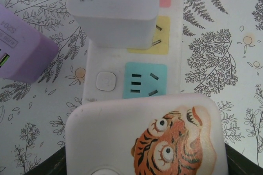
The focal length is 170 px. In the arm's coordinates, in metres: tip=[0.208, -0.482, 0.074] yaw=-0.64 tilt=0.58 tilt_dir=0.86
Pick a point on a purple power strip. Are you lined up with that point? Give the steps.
Purple power strip: at (4, 54)
Where the gripper would land: (147, 141)
Error right in the picture ~ -0.116 m
Error up in the picture ~ 0.063 m
Picture right, in the arm's axes = (cos(yaw), sin(yaw)) = (cos(-0.64), sin(-0.64)) = (0.802, -0.597)
Picture up, in the arm's axes = (-sin(yaw), cos(yaw)) = (0.597, 0.802)
Move = error right * picture right + error up * picture up = -0.116 * (0.802, -0.597) + 0.063 * (0.597, 0.802) = (-0.055, 0.120) m
Target = tip + move = (0.208, -0.482) + (-0.055, 0.120) = (0.153, -0.362) m
Distance to move = sqrt((-0.055)**2 + 0.120**2) = 0.132 m
Lined up (within 0.02 m)? 0.132 >= 0.02, so no
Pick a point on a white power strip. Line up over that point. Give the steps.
White power strip: at (106, 81)
Where the gripper would land: (147, 141)
Error right in the picture ~ -0.031 m
Error up in the picture ~ 0.040 m
Picture right, in the arm's axes = (cos(yaw), sin(yaw)) = (cos(-0.64), sin(-0.64)) = (0.802, -0.597)
Picture up, in the arm's axes = (-sin(yaw), cos(yaw)) = (0.597, 0.802)
Move = error right * picture right + error up * picture up = -0.031 * (0.802, -0.597) + 0.040 * (0.597, 0.802) = (-0.001, 0.051) m
Target = tip + move = (0.208, -0.482) + (-0.001, 0.051) = (0.207, -0.431) m
Distance to move = sqrt((-0.001)**2 + 0.051**2) = 0.051 m
Lined up before moving (within 0.02 m)? 0.051 >= 0.02, so no
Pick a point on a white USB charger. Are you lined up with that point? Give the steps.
White USB charger: at (114, 14)
Where the gripper would land: (147, 141)
Error right in the picture ~ -0.018 m
Error up in the picture ~ 0.069 m
Picture right, in the arm's axes = (cos(yaw), sin(yaw)) = (cos(-0.64), sin(-0.64)) = (0.802, -0.597)
Picture up, in the arm's axes = (-sin(yaw), cos(yaw)) = (0.597, 0.802)
Move = error right * picture right + error up * picture up = -0.018 * (0.802, -0.597) + 0.069 * (0.597, 0.802) = (0.027, 0.066) m
Target = tip + move = (0.208, -0.482) + (0.027, 0.066) = (0.235, -0.416) m
Distance to move = sqrt(0.027**2 + 0.066**2) = 0.071 m
Lined up (within 0.02 m)? 0.071 >= 0.02, so no
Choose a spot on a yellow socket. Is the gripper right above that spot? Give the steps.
Yellow socket: at (163, 42)
Where the gripper would land: (147, 141)
Error right in the picture ~ 0.015 m
Error up in the picture ~ 0.071 m
Picture right, in the arm's axes = (cos(yaw), sin(yaw)) = (cos(-0.64), sin(-0.64)) = (0.802, -0.597)
Picture up, in the arm's axes = (-sin(yaw), cos(yaw)) = (0.597, 0.802)
Move = error right * picture right + error up * picture up = 0.015 * (0.802, -0.597) + 0.071 * (0.597, 0.802) = (0.054, 0.048) m
Target = tip + move = (0.208, -0.482) + (0.054, 0.048) = (0.262, -0.434) m
Distance to move = sqrt(0.054**2 + 0.048**2) = 0.072 m
Lined up (within 0.02 m)? 0.072 >= 0.02, so no
